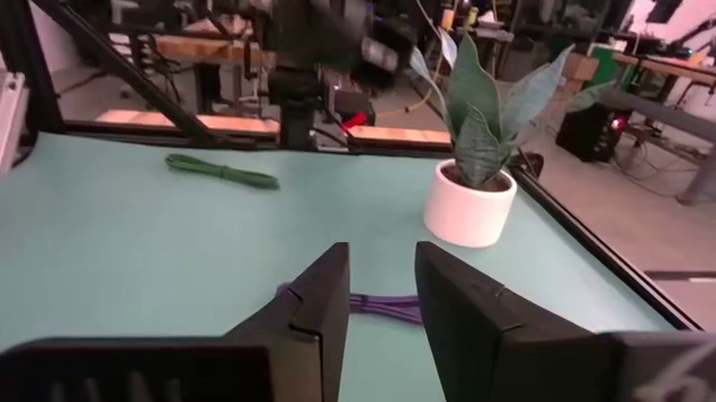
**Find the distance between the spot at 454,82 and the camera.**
~0.3 metres.

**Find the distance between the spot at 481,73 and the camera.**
~0.3 metres.

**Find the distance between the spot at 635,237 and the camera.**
~2.0 metres.

